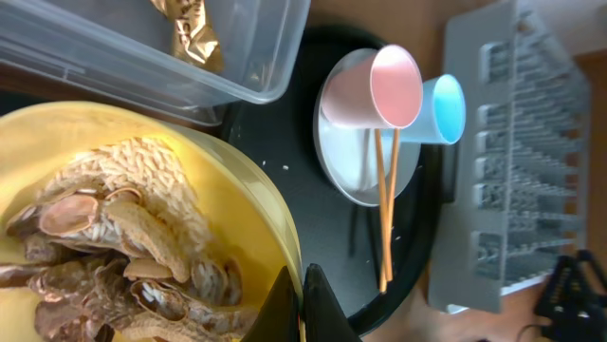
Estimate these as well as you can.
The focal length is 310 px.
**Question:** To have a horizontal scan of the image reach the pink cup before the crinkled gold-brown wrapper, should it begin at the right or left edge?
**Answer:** right

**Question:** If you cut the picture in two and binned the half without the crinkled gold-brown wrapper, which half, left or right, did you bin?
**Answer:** right

